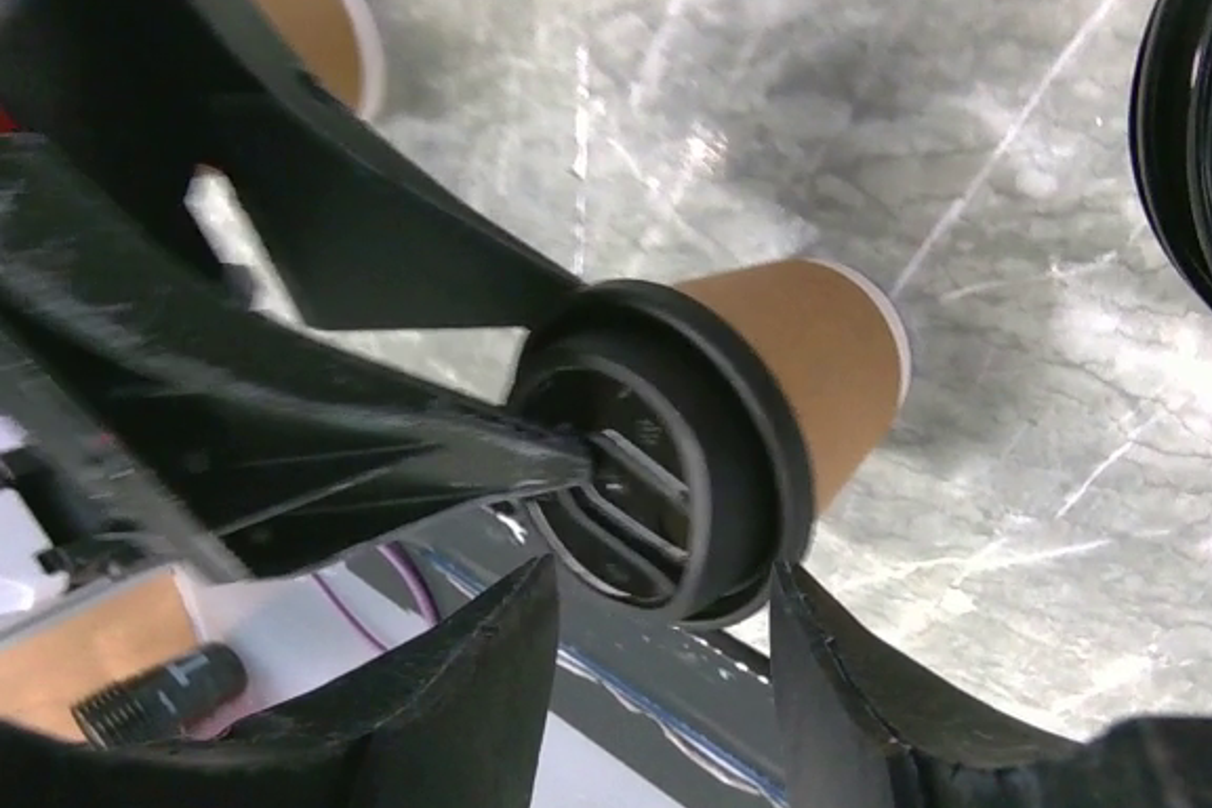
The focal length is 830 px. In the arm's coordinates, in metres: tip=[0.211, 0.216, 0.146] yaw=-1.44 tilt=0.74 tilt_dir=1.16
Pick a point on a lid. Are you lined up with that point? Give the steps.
Lid: at (674, 472)
Where the gripper would land if lowered vertically: (787, 487)
Error right in the picture ≈ -0.023 m
Error up in the picture ≈ 0.000 m
Picture right, in the arm's axes = (cos(yaw), sin(yaw)) = (cos(-1.44), sin(-1.44)) = (0.130, -0.991)
Picture up, in the arm's axes = (-sin(yaw), cos(yaw)) = (0.991, 0.130)
Move = error right × picture right + error up × picture up = -0.023 × (0.130, -0.991) + 0.000 × (0.991, 0.130) = (-0.003, 0.023) m
Goal = tip + move = (0.211, 0.216) + (-0.003, 0.023) = (0.208, 0.239) m
Length of the move = √((-0.003)² + 0.023²) = 0.023 m
Lined up (within 0.02 m)? 0.023 ≥ 0.02, so no
